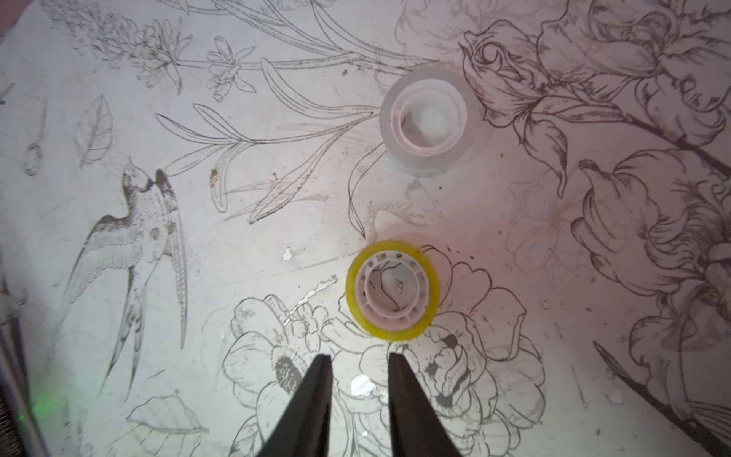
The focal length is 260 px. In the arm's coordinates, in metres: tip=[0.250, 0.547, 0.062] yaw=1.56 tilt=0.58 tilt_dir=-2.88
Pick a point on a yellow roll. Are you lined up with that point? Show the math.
Yellow roll: at (391, 334)
Spot straight below the gripper: (375, 332)
Error right in the picture ≈ 0.010 m
Error up in the picture ≈ 0.005 m
Picture right, in the arm's axes = (cos(yaw), sin(yaw)) = (cos(1.56), sin(1.56)) = (0.011, 1.000)
Picture up, in the arm's axes = (-sin(yaw), cos(yaw)) = (-1.000, 0.011)
Move = error right × picture right + error up × picture up = 0.010 × (0.011, 1.000) + 0.005 × (-1.000, 0.011) = (-0.005, 0.010) m
New position = tip + move = (0.250, 0.547) + (-0.005, 0.010) = (0.245, 0.557) m
Distance to move = √((-0.005)² + 0.010²) = 0.011 m
Lined up (within 0.02 m)? 0.011 < 0.02, so yes
